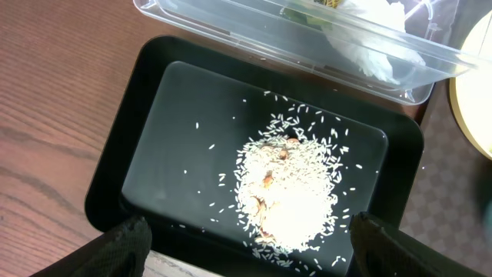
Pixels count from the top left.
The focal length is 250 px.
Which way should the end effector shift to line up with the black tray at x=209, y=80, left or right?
left

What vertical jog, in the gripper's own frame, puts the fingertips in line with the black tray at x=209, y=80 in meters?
up 0.012

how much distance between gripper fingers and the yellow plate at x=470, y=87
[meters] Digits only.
0.290

